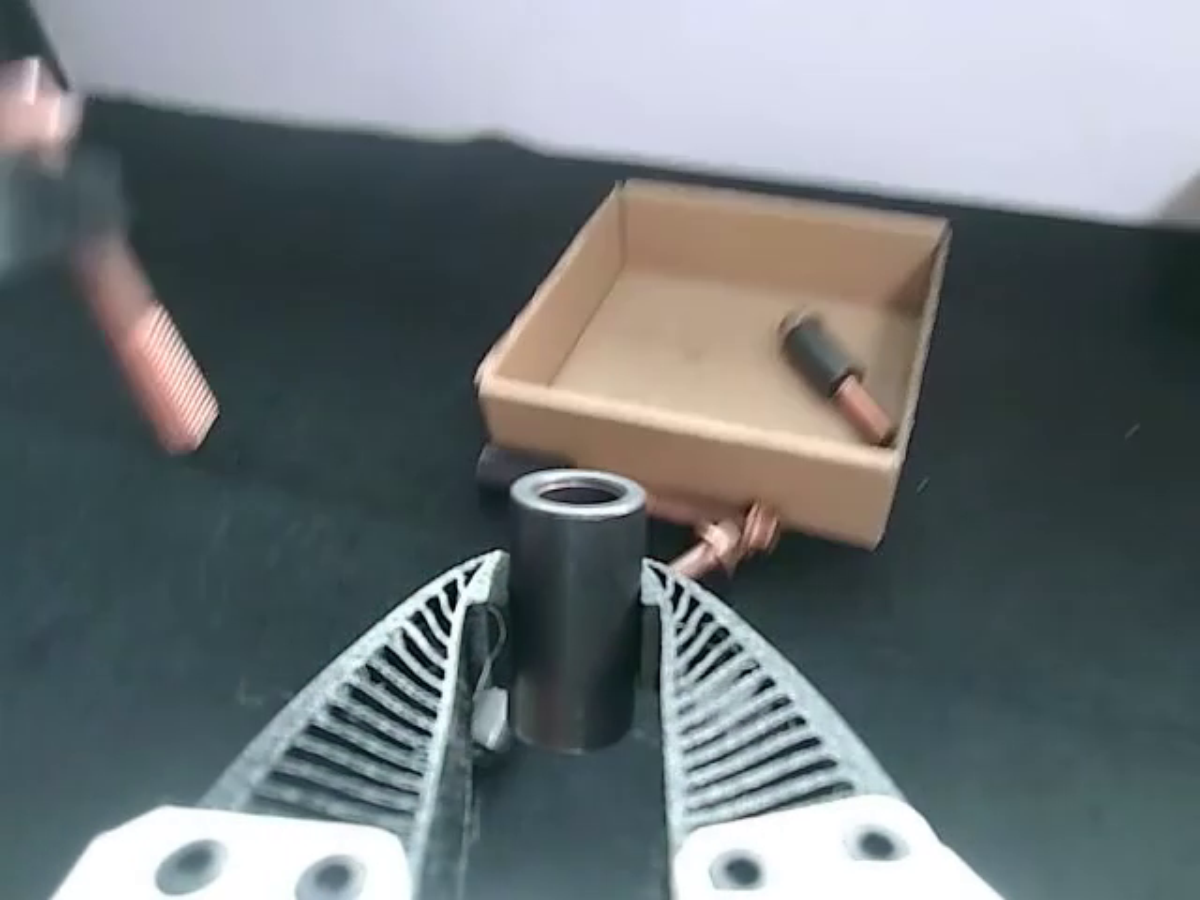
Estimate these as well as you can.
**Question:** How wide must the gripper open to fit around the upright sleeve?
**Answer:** 1.8 centimeters.

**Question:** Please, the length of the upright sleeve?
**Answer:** 4.1 centimeters.

